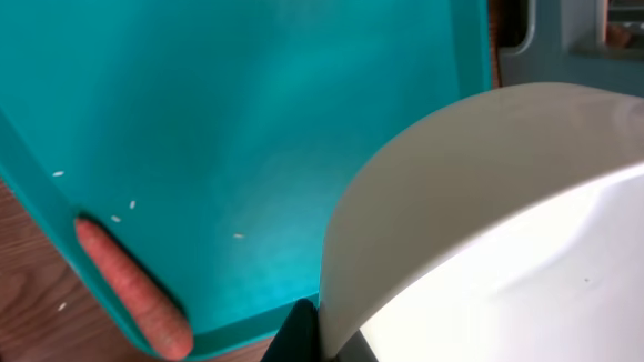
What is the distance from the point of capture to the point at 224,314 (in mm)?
292

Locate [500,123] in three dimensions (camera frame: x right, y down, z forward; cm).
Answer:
(3.5, -1.1, 7.1)

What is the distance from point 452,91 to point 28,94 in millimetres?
261

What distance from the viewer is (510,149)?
0.208 ft

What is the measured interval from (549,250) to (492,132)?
0.066 meters

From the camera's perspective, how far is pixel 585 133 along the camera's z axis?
6.2 cm

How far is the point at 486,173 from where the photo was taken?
6.1cm

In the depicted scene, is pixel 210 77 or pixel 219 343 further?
pixel 219 343

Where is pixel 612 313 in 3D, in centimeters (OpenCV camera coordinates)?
(8.7, 4.0, 10.6)

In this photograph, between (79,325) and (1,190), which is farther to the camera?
(79,325)

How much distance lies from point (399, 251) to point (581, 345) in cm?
9.0

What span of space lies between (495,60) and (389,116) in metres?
0.083

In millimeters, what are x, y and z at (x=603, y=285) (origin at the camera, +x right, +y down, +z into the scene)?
(85, 32, 108)

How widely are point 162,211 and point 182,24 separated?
0.121m

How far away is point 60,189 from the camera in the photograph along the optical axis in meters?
0.227

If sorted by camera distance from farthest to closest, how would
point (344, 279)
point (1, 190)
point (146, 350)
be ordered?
point (146, 350), point (1, 190), point (344, 279)

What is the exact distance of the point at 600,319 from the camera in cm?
10.7

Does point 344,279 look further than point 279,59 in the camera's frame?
No

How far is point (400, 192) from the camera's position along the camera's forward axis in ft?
0.225

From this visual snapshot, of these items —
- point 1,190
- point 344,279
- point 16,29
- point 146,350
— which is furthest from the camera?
point 146,350

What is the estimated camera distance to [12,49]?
193 mm

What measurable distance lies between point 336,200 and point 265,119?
0.080 m

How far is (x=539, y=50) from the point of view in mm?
213
